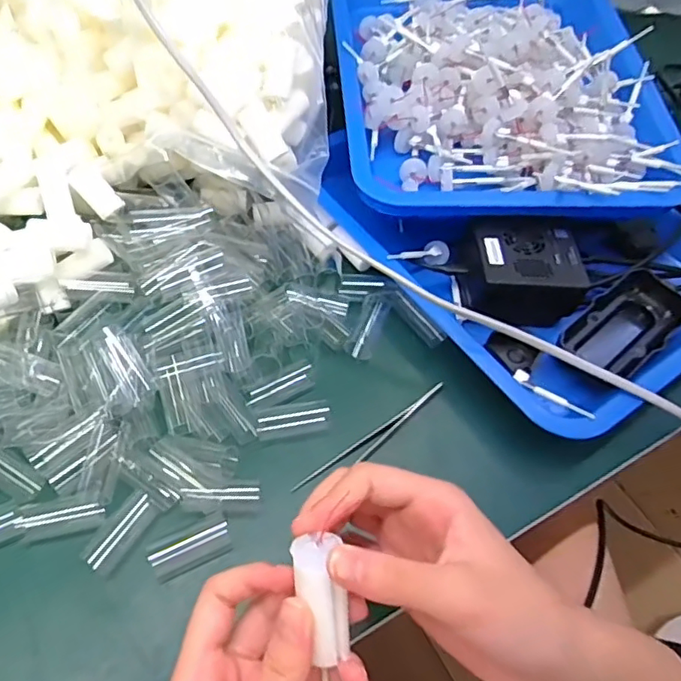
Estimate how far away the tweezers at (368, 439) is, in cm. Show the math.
Edge pixels: (292, 491), (443, 384)
Real size across the line of sight ≈ 12.5 cm
Size in the image = √((443 − 292)² + (491 − 384)²) = 185 px
Focal length ≈ 570 px
Distance = focal length × real size ÷ size in the image = 570 × 12.5 ÷ 185 = 38.5 cm
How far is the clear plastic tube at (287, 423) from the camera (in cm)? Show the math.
Edge pixels: (256, 426), (331, 414)
Real size across the line of sight ≈ 5.2 cm
Size in the image = √((331 − 256)² + (426 − 414)²) = 76 px
Distance = focal length × real size ÷ size in the image = 570 × 5.2 ÷ 76 = 39.0 cm
